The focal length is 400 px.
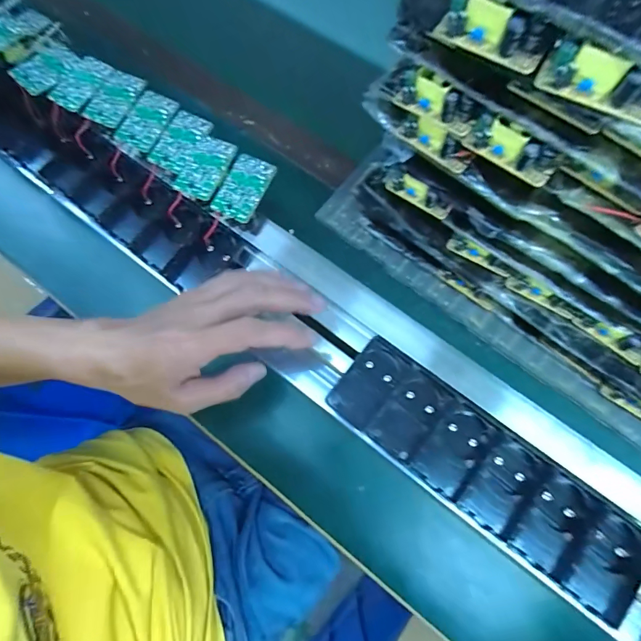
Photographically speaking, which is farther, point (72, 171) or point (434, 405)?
point (72, 171)

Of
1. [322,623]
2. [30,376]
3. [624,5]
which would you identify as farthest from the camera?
[322,623]

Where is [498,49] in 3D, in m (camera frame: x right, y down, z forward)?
(0.105, -0.160, 0.235)

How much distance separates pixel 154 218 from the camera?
0.387 m

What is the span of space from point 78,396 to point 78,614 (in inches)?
15.47

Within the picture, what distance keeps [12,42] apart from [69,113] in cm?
9.3

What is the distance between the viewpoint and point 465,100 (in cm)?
27.9

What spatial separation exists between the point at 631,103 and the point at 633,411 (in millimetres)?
275

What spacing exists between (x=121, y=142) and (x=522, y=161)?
0.370 m

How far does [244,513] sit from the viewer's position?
0.488 m

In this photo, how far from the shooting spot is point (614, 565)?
29.5 cm

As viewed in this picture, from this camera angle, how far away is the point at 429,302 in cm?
42.0

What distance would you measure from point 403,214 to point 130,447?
426mm

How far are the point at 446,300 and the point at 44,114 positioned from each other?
0.470m

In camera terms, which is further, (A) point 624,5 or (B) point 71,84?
(B) point 71,84

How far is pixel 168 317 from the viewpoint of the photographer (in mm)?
290

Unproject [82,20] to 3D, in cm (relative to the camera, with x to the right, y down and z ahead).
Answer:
(-41.8, -52.8, 70.0)

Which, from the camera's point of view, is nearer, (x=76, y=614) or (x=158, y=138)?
(x=76, y=614)

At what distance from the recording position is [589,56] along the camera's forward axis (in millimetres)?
213

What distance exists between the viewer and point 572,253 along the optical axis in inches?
12.88

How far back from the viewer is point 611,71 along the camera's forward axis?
8.37 inches

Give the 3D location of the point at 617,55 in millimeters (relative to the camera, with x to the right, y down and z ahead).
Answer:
(152, -136, 203)

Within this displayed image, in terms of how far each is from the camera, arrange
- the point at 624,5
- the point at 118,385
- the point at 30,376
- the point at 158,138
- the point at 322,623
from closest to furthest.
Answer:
the point at 624,5
the point at 118,385
the point at 30,376
the point at 158,138
the point at 322,623
